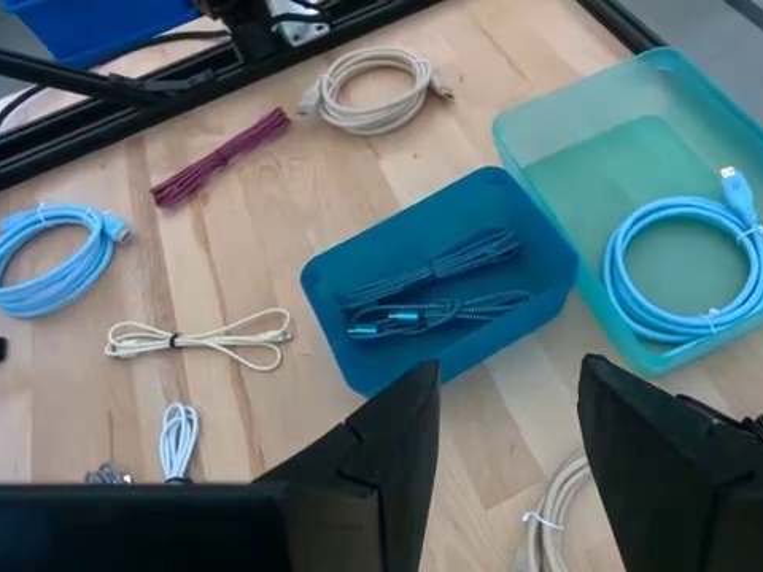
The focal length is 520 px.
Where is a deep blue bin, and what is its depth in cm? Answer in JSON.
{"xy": [423, 286], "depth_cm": 44.6}
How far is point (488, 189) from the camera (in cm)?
44.2
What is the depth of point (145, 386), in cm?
44.4
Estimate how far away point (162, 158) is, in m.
0.588
